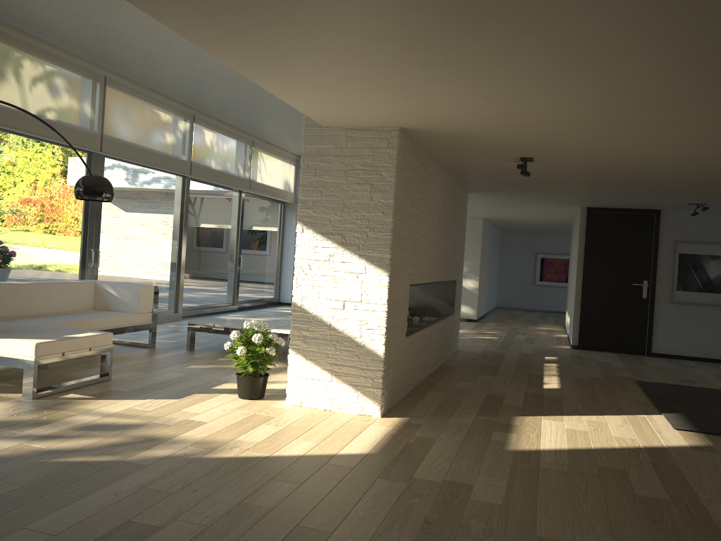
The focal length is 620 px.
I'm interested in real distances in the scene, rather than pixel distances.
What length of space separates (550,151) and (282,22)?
285 cm

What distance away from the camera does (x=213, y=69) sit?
22.8ft

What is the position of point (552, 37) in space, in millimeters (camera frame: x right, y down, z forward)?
(737, -863, 2399)

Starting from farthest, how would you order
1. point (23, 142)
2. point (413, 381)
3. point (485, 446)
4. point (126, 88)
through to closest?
point (126, 88) > point (23, 142) > point (413, 381) > point (485, 446)

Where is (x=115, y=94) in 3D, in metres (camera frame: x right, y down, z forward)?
(-2.90, -1.99, 7.40)

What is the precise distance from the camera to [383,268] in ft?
13.8

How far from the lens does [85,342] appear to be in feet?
14.8

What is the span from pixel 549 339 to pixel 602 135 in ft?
19.9

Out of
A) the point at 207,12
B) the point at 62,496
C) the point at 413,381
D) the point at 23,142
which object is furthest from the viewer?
the point at 23,142

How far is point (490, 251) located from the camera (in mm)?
13467

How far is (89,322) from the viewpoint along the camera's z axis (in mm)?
5527

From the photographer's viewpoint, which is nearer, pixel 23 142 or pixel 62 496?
pixel 62 496

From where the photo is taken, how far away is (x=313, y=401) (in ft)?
14.2

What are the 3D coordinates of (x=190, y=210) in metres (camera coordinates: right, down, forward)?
(-2.55, -0.78, 9.37)

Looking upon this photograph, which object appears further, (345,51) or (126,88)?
(126,88)

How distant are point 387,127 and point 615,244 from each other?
542 cm

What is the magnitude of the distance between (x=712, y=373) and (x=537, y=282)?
858 cm

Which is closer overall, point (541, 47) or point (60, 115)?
point (541, 47)

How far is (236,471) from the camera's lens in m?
3.00

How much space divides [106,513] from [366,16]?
215 centimetres

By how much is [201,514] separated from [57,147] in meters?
5.41

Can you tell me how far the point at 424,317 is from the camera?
23.7 ft

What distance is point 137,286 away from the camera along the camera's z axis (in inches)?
243
